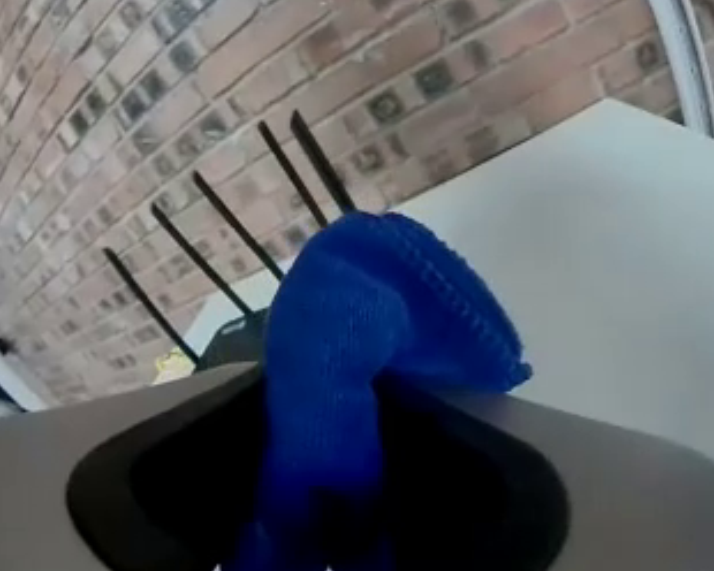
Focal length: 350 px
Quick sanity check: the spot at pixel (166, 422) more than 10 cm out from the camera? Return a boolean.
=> false
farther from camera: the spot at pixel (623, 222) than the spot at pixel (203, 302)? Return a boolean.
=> false
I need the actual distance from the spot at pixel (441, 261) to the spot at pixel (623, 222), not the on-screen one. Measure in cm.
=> 27.6 cm
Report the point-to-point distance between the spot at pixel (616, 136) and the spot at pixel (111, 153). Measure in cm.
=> 84.8 cm
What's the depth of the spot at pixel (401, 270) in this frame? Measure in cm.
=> 9.9 cm
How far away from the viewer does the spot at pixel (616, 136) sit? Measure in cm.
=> 34.9 cm
